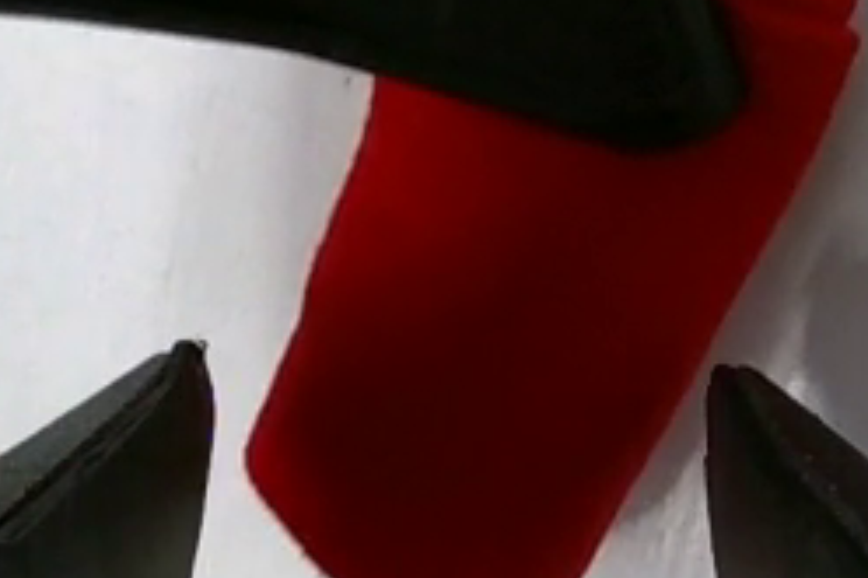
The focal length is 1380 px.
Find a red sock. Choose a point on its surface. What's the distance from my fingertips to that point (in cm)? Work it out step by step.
Where the fingertips would meet: at (454, 389), depth ≈ 14.9 cm
Red sock: at (519, 296), depth ≈ 14.7 cm
Ahead = object depth - fingertip depth = 14.7 - 14.9 = -0.2 cm
Right of the fingertips ≈ 0.7 cm
Down from the fingertips ≈ -1.0 cm
Total distance = √(ahead² + right² + down²) = √((-0.2)² + 0.7² + (-1.0)²) = 1.2 cm
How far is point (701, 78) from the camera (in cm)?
13.5
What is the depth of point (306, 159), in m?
0.192
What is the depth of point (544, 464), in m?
0.151
